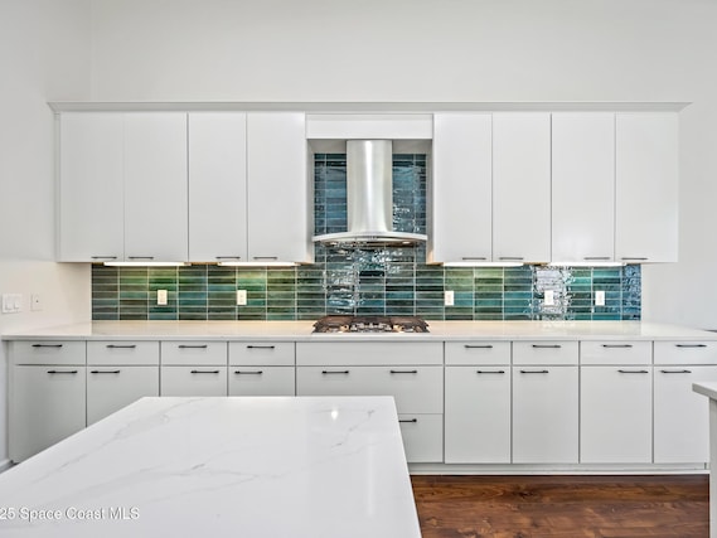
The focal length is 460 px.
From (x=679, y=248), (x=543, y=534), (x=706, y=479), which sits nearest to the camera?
(x=543, y=534)

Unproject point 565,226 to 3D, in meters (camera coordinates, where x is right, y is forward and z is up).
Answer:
(1.37, 3.03, 0.28)

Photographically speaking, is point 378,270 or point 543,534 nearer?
point 543,534

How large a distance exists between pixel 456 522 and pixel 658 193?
2.42 meters

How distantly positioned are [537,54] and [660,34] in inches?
36.6

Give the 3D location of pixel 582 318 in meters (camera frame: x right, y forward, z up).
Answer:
(1.68, 3.42, -0.37)

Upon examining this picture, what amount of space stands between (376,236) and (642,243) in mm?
1766

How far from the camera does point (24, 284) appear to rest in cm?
292

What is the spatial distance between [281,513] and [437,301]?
9.17ft

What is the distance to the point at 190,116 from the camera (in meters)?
3.15

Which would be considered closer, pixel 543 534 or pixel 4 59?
pixel 543 534

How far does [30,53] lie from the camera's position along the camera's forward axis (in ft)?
9.76

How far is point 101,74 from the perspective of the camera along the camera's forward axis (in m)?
3.59

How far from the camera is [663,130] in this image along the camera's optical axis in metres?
3.02

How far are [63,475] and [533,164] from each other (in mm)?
2962

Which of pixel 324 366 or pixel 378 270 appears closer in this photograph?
pixel 324 366

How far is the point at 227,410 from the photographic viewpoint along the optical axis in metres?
1.34

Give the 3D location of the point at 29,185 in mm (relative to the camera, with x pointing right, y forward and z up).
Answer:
(-2059, 2970, 521)

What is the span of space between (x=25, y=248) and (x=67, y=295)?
482 mm

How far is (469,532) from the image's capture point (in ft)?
7.33

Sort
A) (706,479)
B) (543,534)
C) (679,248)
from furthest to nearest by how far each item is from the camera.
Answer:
(679,248) > (706,479) > (543,534)

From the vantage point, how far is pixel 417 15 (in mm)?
3510

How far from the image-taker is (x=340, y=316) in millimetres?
3449
